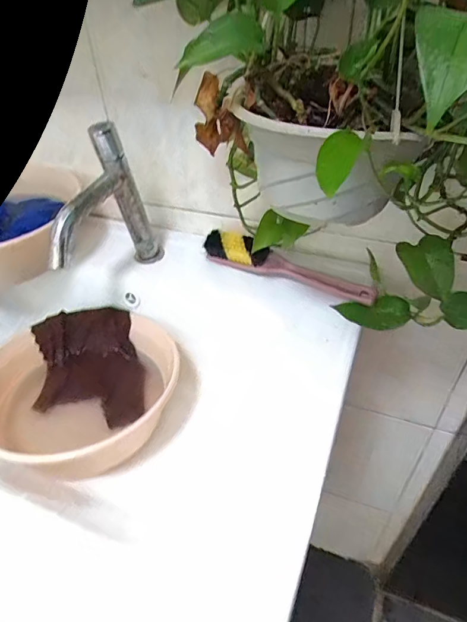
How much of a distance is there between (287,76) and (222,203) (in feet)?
0.778

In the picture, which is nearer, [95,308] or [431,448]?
[95,308]

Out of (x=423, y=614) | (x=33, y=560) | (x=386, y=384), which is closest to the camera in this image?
(x=33, y=560)

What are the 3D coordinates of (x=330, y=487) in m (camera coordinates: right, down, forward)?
(0.217, 0.397, 0.951)

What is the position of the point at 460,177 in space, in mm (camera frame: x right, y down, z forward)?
(183, -108, 341)

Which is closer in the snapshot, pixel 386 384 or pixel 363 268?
pixel 363 268

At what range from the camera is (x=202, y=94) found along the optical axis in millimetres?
361

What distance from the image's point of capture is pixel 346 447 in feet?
2.735

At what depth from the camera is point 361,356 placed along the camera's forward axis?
0.632 meters

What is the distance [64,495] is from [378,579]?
100.2cm

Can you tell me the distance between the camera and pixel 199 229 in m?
0.600

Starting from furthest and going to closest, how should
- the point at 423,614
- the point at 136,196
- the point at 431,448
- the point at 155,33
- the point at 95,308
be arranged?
1. the point at 423,614
2. the point at 431,448
3. the point at 95,308
4. the point at 136,196
5. the point at 155,33

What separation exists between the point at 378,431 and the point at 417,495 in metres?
0.222

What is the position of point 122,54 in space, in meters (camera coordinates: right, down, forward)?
(-0.125, -0.289, 0.476)

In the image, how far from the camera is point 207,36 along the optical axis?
12.09 inches

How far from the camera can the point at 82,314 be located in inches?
22.45

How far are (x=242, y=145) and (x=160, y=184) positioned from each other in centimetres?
21.0

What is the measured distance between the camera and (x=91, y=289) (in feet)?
1.899

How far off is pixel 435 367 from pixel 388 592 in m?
0.794

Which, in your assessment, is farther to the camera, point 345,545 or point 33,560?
point 345,545

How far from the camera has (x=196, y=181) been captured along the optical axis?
0.544 metres

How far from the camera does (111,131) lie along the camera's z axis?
464 millimetres

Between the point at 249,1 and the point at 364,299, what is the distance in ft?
1.020
